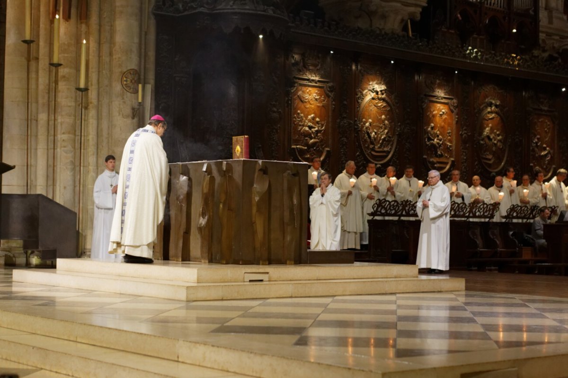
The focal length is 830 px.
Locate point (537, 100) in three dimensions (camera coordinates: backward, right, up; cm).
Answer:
(-2222, 676, 236)

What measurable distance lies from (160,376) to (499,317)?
3283 mm

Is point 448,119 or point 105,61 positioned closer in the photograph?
point 105,61

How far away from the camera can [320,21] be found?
1786cm

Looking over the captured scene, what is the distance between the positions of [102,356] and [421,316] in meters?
2.70

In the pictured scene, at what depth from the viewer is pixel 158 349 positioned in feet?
17.4

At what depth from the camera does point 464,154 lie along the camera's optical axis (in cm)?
2052

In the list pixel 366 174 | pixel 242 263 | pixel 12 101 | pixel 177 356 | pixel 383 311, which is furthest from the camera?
pixel 366 174

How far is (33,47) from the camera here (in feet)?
49.0

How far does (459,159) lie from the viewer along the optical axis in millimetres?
20422

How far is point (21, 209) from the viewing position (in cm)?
1261

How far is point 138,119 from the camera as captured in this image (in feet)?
48.9

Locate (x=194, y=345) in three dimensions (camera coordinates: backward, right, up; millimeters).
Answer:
(-5039, -540, -947)

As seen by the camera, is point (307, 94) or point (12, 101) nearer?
point (12, 101)

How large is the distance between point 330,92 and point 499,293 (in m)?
9.31

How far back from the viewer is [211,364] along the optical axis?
4.93 metres

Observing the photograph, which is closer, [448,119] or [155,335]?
[155,335]

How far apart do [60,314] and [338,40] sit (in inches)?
495

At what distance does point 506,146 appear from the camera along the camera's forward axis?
21328 mm

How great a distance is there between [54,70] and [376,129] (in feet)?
24.4

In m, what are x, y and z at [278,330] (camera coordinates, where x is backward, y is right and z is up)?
(-5.70, -0.04, -0.97)

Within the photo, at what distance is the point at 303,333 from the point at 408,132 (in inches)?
564

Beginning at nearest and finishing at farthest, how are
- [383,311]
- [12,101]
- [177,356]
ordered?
1. [177,356]
2. [383,311]
3. [12,101]
